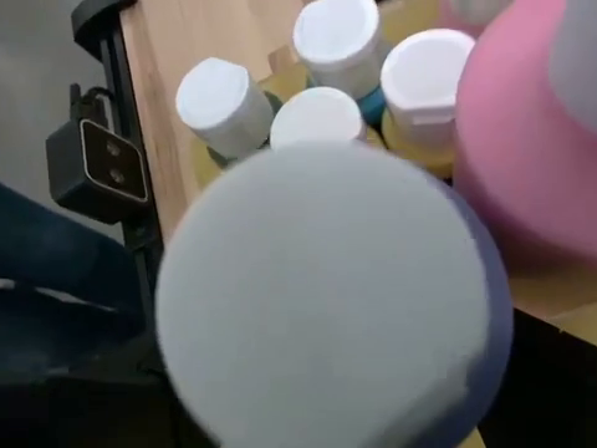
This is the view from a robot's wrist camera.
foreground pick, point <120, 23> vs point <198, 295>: point <198, 295>
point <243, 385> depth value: 5.4 centimeters
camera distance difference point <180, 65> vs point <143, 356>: 21.8 centimeters
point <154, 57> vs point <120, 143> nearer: point <120, 143>
